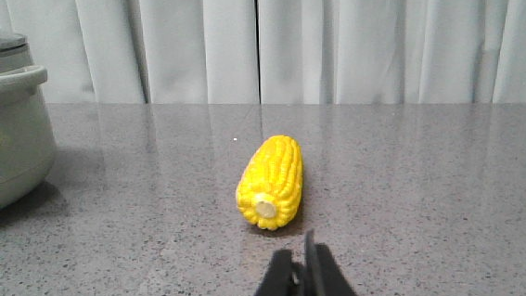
Keeping the gripper fixed, to line up with it the pot handle would have to be pushed in this view to the right.
Horizontal side of the corn where the fingertips appear: right
Looking at the image, the corn is positioned relative to the pot handle in this vertical direction: down.
